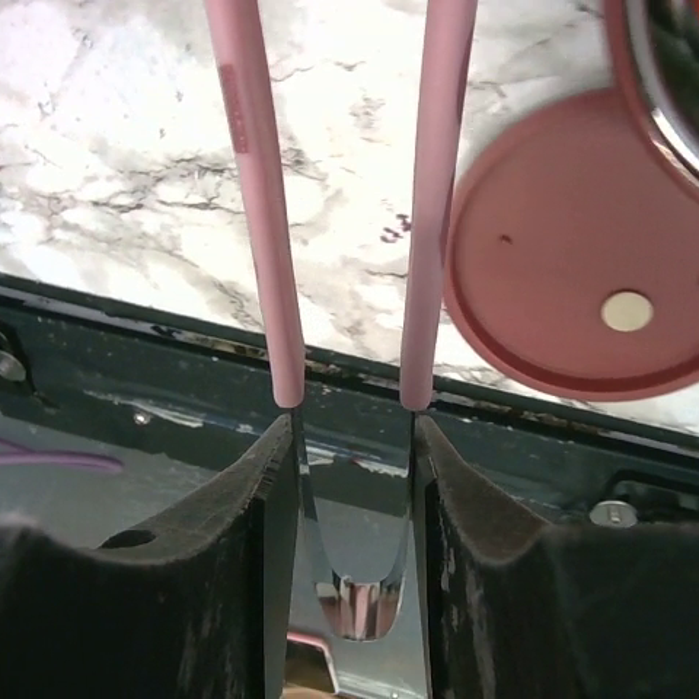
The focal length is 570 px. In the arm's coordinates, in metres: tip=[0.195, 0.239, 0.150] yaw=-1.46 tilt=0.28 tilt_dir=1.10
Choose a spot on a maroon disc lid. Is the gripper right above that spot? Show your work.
Maroon disc lid: at (599, 284)
Where the gripper would land: (446, 193)
Gap right in the image ≈ 0.072 m
Gap up in the image ≈ -0.033 m
Image right, in the arm's axes = (cos(yaw), sin(yaw)) = (cos(-1.46), sin(-1.46)) = (0.111, -0.994)
Image up, in the arm's axes = (-sin(yaw), cos(yaw)) = (0.994, 0.111)
Move = gap right × image right + gap up × image up = 0.072 × (0.111, -0.994) + (-0.033) × (0.994, 0.111) = (-0.025, -0.075) m
Target = tip + move = (0.195, 0.239) + (-0.025, -0.075) = (0.170, 0.164) m
Distance to move = √((-0.025)² + (-0.075)²) = 0.079 m
Lined up (within 0.02 m)? 0.079 ≥ 0.02, so no
